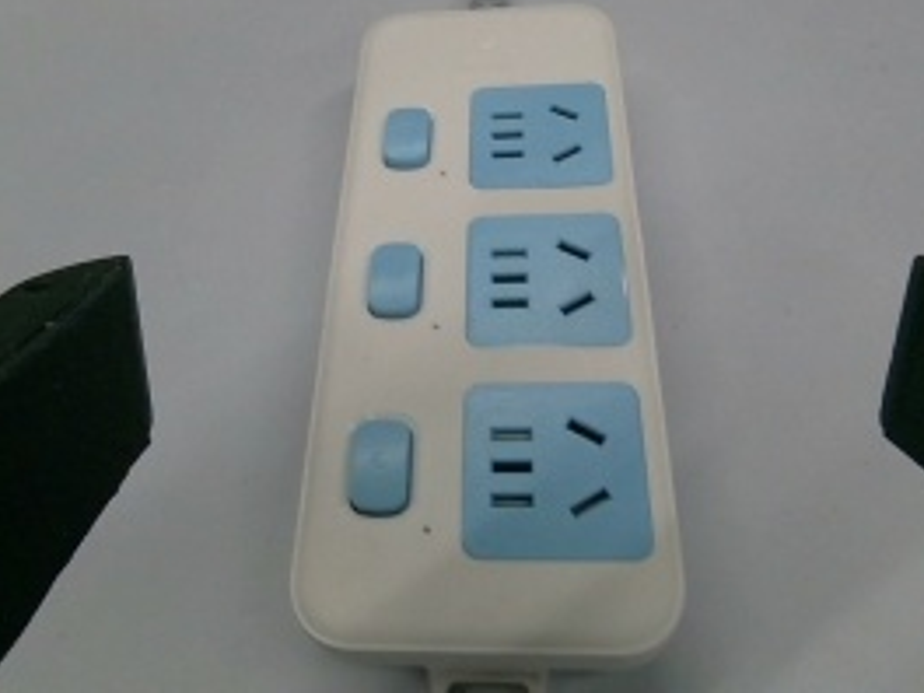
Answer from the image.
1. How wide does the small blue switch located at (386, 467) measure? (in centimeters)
1.2 cm
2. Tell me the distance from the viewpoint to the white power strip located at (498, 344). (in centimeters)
15.8 cm
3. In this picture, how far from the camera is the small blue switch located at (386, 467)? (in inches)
5.7 in
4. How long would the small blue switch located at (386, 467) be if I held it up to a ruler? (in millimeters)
18 mm
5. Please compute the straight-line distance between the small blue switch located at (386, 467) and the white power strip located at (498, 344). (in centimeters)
3.4 cm
